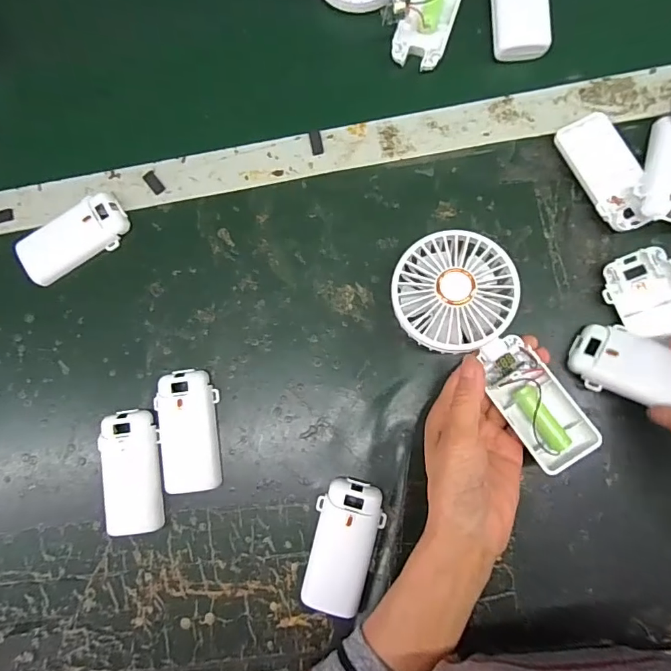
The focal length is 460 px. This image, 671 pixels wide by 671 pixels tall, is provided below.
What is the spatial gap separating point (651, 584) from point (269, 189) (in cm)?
41.8

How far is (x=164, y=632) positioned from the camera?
354 mm

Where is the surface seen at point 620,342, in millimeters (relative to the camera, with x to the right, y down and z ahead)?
(204, 5, 329)

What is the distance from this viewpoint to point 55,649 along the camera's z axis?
362mm

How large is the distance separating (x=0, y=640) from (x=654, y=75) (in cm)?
70.1

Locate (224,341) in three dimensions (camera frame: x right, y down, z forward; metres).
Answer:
(-0.092, 0.005, 0.378)

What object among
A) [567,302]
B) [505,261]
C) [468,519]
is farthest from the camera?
[567,302]

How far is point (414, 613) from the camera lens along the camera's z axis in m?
0.286

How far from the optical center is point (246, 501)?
0.360 m

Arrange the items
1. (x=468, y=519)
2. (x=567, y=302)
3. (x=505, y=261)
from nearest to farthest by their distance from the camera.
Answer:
(x=468, y=519), (x=505, y=261), (x=567, y=302)

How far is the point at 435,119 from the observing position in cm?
38.8

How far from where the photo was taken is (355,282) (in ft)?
1.234

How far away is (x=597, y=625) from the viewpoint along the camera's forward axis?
32.6 cm

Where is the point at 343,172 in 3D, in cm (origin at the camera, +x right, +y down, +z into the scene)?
(0.6, -13.7, 38.7)

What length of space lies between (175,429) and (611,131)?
16.45 inches

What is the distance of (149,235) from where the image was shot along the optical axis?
396 mm

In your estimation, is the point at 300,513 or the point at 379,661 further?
the point at 300,513

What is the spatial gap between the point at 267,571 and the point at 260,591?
1.6 centimetres

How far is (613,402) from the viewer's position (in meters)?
0.347

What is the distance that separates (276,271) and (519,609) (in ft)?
1.031

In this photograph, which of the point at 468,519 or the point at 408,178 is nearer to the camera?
the point at 468,519

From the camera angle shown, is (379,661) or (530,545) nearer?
(379,661)

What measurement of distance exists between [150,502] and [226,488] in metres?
0.059
